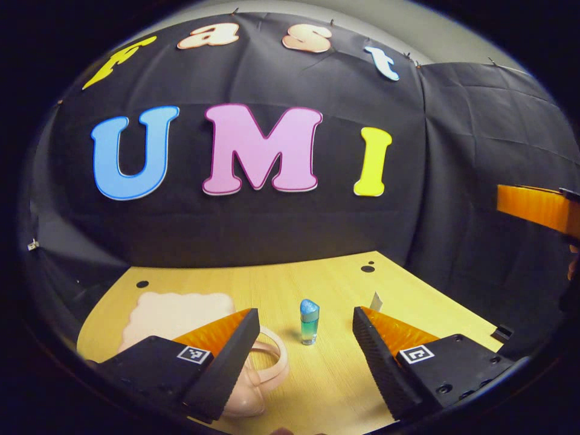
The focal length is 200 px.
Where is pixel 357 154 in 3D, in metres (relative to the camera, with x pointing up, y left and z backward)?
(0.251, -0.232, -0.609)

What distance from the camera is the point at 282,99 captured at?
49.5 cm

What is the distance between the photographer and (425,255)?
2.489 ft

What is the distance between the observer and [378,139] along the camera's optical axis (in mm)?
604

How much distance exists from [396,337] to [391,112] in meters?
0.82

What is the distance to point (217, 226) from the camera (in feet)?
1.95

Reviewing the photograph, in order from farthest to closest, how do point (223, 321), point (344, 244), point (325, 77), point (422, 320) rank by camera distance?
1. point (344, 244)
2. point (325, 77)
3. point (422, 320)
4. point (223, 321)

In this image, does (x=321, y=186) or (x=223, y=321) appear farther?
(x=321, y=186)

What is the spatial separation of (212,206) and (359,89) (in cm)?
70.4

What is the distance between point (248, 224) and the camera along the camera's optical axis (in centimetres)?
61.5

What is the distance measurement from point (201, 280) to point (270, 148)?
1.725ft

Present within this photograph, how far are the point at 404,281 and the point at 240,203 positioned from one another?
0.63 metres

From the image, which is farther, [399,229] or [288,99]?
[399,229]

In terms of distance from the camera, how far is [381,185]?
65.7 cm

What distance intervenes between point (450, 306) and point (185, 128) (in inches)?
39.62

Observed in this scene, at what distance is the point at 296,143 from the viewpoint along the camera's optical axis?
55.2 cm

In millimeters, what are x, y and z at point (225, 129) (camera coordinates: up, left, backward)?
(288, 193, -486)

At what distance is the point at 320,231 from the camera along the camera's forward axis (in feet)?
2.22

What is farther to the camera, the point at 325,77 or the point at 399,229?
the point at 399,229

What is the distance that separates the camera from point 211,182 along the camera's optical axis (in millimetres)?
531

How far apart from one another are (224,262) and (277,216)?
0.27 m

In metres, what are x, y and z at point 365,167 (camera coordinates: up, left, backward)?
(0.203, -0.263, -0.628)

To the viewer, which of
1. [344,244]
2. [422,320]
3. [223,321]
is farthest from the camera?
[344,244]
